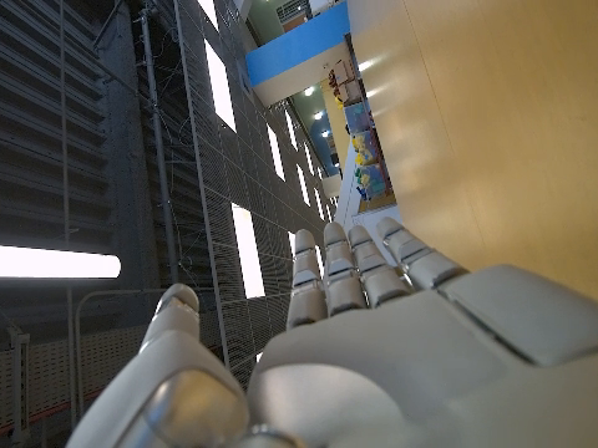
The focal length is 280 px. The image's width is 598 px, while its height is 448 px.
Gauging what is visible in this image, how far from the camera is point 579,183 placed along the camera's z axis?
230 mm

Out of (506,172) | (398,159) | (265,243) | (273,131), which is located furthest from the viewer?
(273,131)

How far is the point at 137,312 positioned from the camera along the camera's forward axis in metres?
2.80

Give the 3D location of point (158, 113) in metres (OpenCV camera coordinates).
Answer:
(-2.255, -1.615, 4.270)

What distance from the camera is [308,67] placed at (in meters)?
6.27

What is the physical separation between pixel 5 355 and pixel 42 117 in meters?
2.71

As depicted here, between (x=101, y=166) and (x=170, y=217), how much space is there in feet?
3.62

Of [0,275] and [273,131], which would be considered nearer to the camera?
[0,275]

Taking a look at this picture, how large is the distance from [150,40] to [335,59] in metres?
3.74

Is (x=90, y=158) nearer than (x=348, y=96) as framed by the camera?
Yes

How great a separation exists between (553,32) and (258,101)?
6922mm

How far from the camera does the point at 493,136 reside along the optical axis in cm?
34.8

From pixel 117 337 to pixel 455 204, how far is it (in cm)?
231.8

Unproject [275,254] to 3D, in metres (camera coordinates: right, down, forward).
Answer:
(-0.437, 0.510, 4.911)

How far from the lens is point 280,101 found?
23.050 feet

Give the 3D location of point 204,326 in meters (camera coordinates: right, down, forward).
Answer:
(-1.085, 1.084, 3.012)

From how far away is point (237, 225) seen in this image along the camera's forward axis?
379.5 centimetres

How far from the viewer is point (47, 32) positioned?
10.358 feet

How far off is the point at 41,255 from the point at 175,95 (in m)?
4.61

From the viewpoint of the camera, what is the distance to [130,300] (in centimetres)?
276.0

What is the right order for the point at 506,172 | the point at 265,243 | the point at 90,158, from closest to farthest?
the point at 506,172 < the point at 90,158 < the point at 265,243

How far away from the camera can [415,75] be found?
0.59 meters

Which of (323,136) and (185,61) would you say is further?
(323,136)
